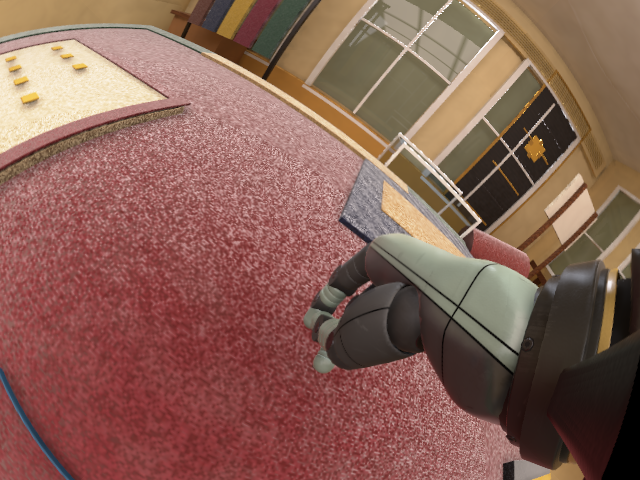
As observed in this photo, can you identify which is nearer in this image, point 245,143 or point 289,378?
point 289,378

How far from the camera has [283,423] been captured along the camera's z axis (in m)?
0.201

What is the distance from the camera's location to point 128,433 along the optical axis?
111 mm

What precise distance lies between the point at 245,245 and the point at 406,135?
2.558 m

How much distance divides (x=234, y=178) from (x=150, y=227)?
0.643ft

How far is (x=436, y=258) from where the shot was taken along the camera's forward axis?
0.089m

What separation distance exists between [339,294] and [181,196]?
0.275 m

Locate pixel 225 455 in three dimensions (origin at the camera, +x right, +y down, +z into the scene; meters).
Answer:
(-0.087, 0.198, 0.148)

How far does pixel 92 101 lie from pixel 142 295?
435 millimetres

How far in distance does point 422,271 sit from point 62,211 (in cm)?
37.1

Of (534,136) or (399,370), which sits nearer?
(399,370)

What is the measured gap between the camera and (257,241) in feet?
1.157

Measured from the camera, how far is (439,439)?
0.276m

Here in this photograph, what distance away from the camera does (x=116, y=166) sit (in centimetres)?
26.6

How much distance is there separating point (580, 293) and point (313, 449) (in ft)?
0.907

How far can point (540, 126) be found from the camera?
1764mm

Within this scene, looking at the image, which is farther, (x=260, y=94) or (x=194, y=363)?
(x=260, y=94)

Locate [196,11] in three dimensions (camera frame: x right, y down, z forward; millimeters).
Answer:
(-1140, -2109, 1311)

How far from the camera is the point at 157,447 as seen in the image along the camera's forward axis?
0.390 feet

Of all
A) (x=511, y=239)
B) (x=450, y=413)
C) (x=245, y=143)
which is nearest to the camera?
(x=450, y=413)

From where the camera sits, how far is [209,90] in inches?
24.40

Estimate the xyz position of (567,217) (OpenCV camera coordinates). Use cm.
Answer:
(194.5, -17.7, 118.9)

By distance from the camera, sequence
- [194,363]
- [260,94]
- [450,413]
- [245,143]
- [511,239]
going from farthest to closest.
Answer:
[511,239] → [260,94] → [245,143] → [450,413] → [194,363]
